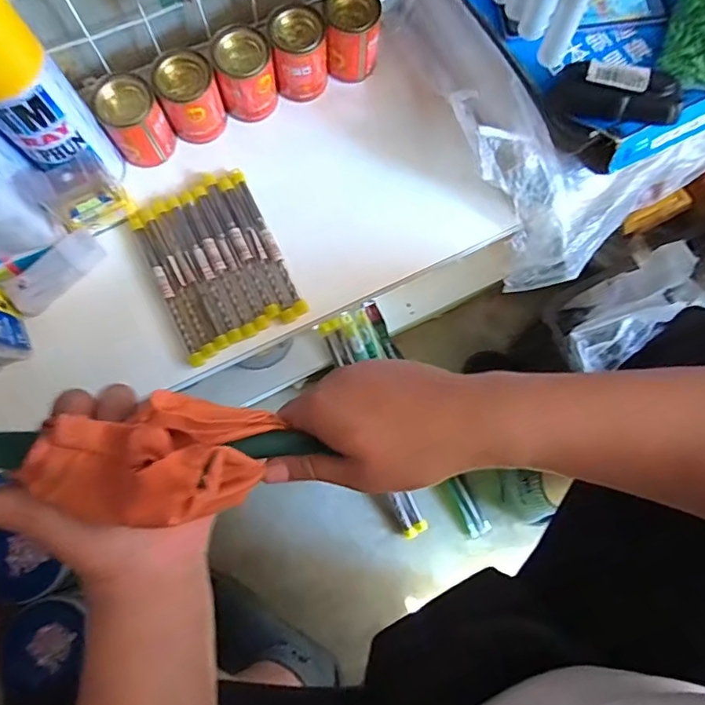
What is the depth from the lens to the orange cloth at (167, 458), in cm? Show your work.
Edge pixels: (15, 474), (265, 474)
Actual span across the view ≈ 12.7 cm
Apparent span = 265 - 15 = 250 px
Focal length ≈ 510 px
Depth = focal length × actual span / apparent span = 510 × 12.7 / 250 = 25.9 cm
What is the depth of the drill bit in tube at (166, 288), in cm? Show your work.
Edge pixels: (136, 210), (203, 362)
Actual span across the view ≈ 15.8 cm
Apparent span = √((203 - 136)² + (362 - 210)²) = 166 px
Depth = focal length × actual span / apparent span = 510 × 15.8 / 166 = 48.5 cm
